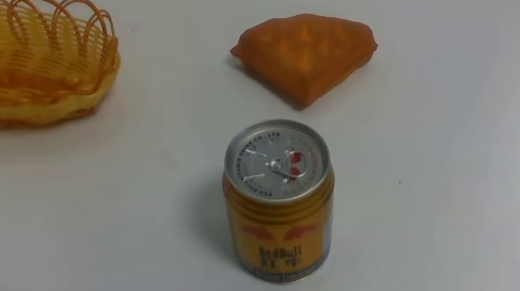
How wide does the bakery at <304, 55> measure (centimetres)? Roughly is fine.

Around 8 cm, I'd say.

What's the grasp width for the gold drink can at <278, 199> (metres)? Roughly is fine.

It's about 0.06 m across.

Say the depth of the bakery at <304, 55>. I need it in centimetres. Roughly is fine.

It's 49 cm away.

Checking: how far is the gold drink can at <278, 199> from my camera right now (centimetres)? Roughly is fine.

Depth: 35 cm.

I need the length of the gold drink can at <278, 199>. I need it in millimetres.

I'd put the gold drink can at <278, 199> at 102 mm.

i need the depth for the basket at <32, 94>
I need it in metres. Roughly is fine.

The depth is 0.50 m.

